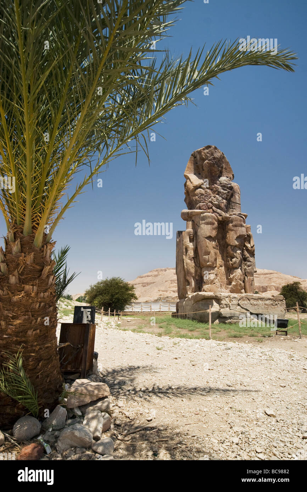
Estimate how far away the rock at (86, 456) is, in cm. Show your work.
Edges: (80, 456), (92, 456)
Physical size ~ 11.0 cm
Size in pixels = 92 - 80 = 12 px
Focal length ~ 290 px
Depth = focal length * physical size / size in pixels = 290 * 11.0 / 12 = 265.8 cm
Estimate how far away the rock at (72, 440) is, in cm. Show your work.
Edges: (57, 438), (92, 438)
Physical size ~ 31.7 cm
Size in pixels = 92 - 57 = 35 px
Depth = focal length * physical size / size in pixels = 290 * 31.7 / 35 = 262.7 cm
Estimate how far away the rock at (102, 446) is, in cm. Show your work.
Edges: (91, 446), (114, 446)
Physical size ~ 20.6 cm
Size in pixels = 114 - 91 = 23 px
Depth = focal length * physical size / size in pixels = 290 * 20.6 / 23 = 259.7 cm
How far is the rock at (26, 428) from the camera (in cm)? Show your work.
Edges: (12, 429), (41, 429)
Physical size ~ 26.8 cm
Size in pixels = 41 - 12 = 29 px
Depth = focal length * physical size / size in pixels = 290 * 26.8 / 29 = 268.0 cm
